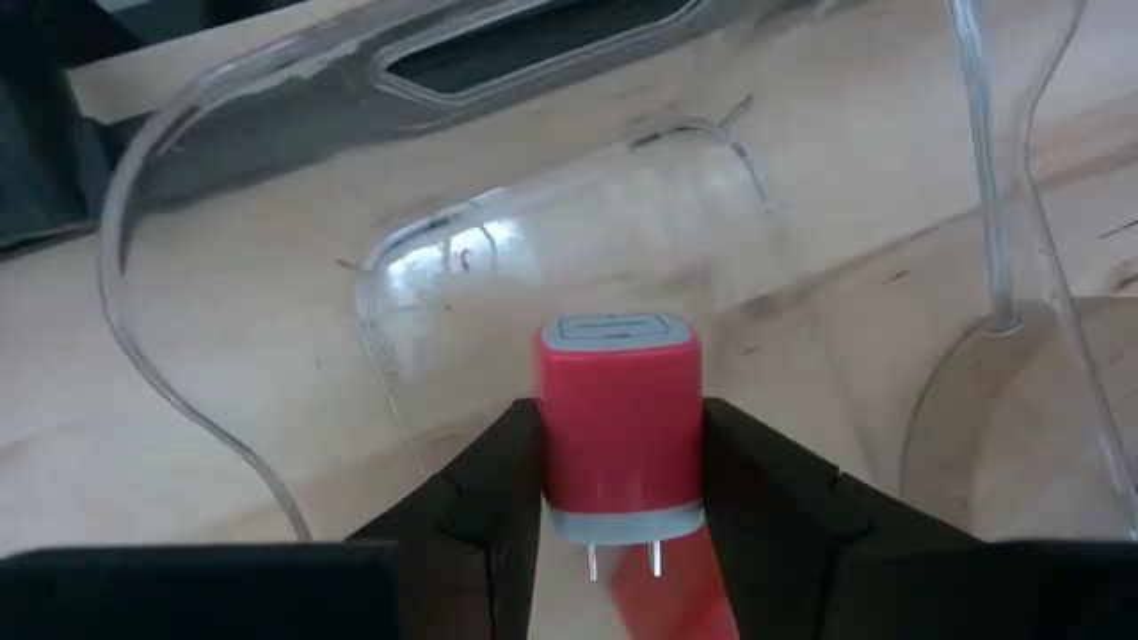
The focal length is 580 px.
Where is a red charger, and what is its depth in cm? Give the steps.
Pixel: (617, 376)
Opposite edges: (617, 315), (620, 544)
Span in the image = √((620 - 617)² + (544 - 315)²) = 229 px
Physical span ≈ 4.0 cm
Distance = focal length · physical span / span in the image = 580 · 4.0 / 229 = 10.1 cm
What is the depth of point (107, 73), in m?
0.166
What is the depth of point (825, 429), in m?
0.213
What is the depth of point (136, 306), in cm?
17.4
